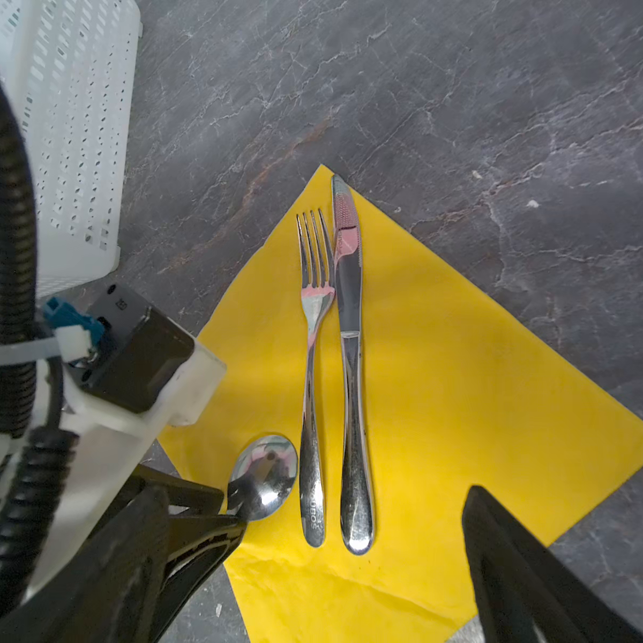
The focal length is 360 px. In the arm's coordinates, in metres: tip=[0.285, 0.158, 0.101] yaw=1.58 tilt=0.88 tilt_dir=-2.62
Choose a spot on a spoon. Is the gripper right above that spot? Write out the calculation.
Spoon: pixel (264, 472)
Spot straight below the gripper: (408, 469)
Offset right in the image ≈ -0.083 m
Offset up in the image ≈ -0.005 m
Image right, in the arm's axes = (cos(yaw), sin(yaw)) = (cos(1.58), sin(1.58)) = (-0.009, 1.000)
Image up, in the arm's axes = (-sin(yaw), cos(yaw)) = (-1.000, -0.009)
Move = offset right * image right + offset up * image up = -0.083 * (-0.009, 1.000) + (-0.005) * (-1.000, -0.009) = (0.006, -0.083) m
Target = tip + move = (0.285, 0.158) + (0.006, -0.083) = (0.291, 0.075) m
Length of the move = sqrt(0.006^2 + (-0.083)^2) = 0.083 m
Lined up (within 0.02 m)? 0.083 >= 0.02, so no
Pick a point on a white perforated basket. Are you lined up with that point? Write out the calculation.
White perforated basket: pixel (61, 47)
Spot straight below the gripper: (408, 469)
Offset right in the image ≈ -0.223 m
Offset up in the image ≈ 0.281 m
Image right, in the arm's axes = (cos(yaw), sin(yaw)) = (cos(1.58), sin(1.58)) = (-0.009, 1.000)
Image up, in the arm's axes = (-sin(yaw), cos(yaw)) = (-1.000, -0.009)
Move = offset right * image right + offset up * image up = -0.223 * (-0.009, 1.000) + 0.281 * (-1.000, -0.009) = (-0.279, -0.226) m
Target = tip + move = (0.285, 0.158) + (-0.279, -0.226) = (0.006, -0.068) m
Length of the move = sqrt((-0.279)^2 + (-0.226)^2) = 0.359 m
Lined up (within 0.02 m)? 0.359 >= 0.02, so no
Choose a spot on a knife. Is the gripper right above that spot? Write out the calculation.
Knife: pixel (357, 496)
Spot straight below the gripper: (408, 469)
Offset right in the image ≈ -0.025 m
Offset up in the image ≈ -0.013 m
Image right, in the arm's axes = (cos(yaw), sin(yaw)) = (cos(1.58), sin(1.58)) = (-0.009, 1.000)
Image up, in the arm's axes = (-sin(yaw), cos(yaw)) = (-1.000, -0.009)
Move = offset right * image right + offset up * image up = -0.025 * (-0.009, 1.000) + (-0.013) * (-1.000, -0.009) = (0.013, -0.025) m
Target = tip + move = (0.285, 0.158) + (0.013, -0.025) = (0.298, 0.133) m
Length of the move = sqrt(0.013^2 + (-0.025)^2) = 0.028 m
Lined up (within 0.02 m)? 0.028 >= 0.02, so no
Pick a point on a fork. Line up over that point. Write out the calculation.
Fork: pixel (314, 255)
Spot straight below the gripper: (408, 469)
Offset right in the image ≈ -0.046 m
Offset up in the image ≈ 0.109 m
Image right, in the arm's axes = (cos(yaw), sin(yaw)) = (cos(1.58), sin(1.58)) = (-0.009, 1.000)
Image up, in the arm's axes = (-sin(yaw), cos(yaw)) = (-1.000, -0.009)
Move = offset right * image right + offset up * image up = -0.046 * (-0.009, 1.000) + 0.109 * (-1.000, -0.009) = (-0.109, -0.047) m
Target = tip + move = (0.285, 0.158) + (-0.109, -0.047) = (0.176, 0.111) m
Length of the move = sqrt((-0.109)^2 + (-0.047)^2) = 0.119 m
Lined up already (within 0.02 m)? 0.119 >= 0.02, so no
